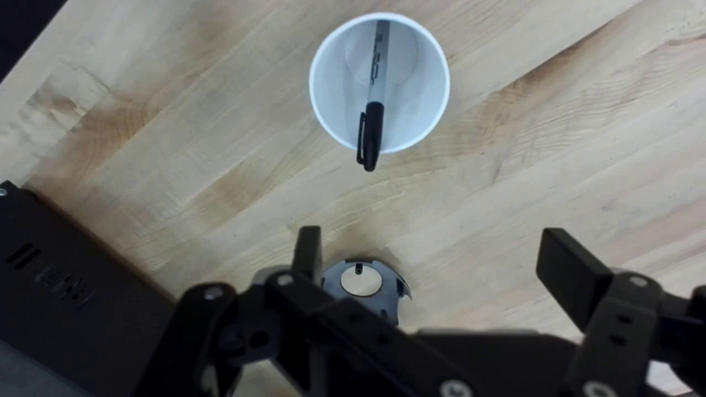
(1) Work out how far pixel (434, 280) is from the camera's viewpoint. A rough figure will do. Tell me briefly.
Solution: It's roughly 48 cm from the lens.
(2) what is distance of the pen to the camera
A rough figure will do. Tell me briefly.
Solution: I'd say 27 cm.
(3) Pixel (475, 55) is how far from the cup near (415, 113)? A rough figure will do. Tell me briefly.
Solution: Somewhere around 10 cm.
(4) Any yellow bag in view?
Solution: No
